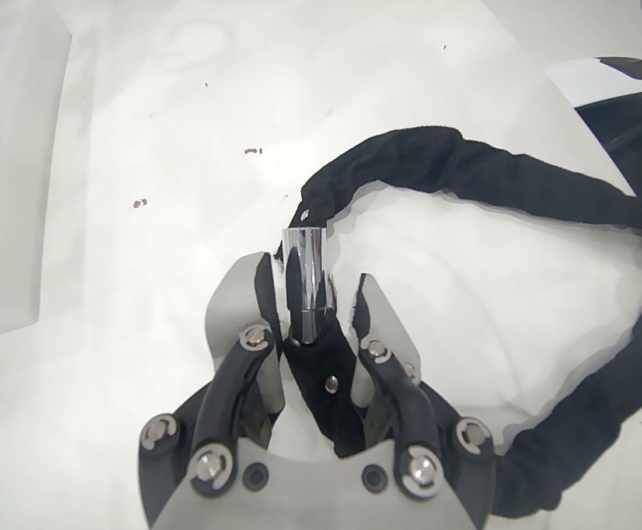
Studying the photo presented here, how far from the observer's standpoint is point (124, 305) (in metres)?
0.153

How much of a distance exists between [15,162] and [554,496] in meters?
0.342

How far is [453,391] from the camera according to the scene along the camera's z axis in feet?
0.407

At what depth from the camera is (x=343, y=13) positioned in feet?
0.733

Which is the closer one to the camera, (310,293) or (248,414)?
(248,414)

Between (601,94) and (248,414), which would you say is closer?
(248,414)

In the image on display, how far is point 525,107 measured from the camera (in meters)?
0.176

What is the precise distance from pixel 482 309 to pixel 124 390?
0.187 metres

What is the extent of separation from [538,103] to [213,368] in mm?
252

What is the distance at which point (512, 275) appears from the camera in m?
0.141

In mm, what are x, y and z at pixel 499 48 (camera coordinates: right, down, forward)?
(127, -154, 196)

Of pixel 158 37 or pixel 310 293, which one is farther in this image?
pixel 158 37

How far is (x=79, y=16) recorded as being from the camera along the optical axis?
269mm

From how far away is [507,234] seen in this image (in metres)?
0.148

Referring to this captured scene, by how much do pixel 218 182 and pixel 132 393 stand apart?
0.424 feet

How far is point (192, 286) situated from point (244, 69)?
16.9 cm

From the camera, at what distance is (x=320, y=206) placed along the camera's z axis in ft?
0.462

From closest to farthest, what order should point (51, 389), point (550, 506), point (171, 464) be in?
point (171, 464), point (550, 506), point (51, 389)

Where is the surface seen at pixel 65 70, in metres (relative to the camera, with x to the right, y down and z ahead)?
(-0.232, -0.178, 0.238)

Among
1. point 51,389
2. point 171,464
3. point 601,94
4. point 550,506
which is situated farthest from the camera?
point 601,94

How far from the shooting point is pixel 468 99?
0.182 meters

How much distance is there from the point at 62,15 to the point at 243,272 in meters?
0.412

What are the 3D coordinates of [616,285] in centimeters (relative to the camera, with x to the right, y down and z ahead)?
(15.1, 1.0, 13.4)
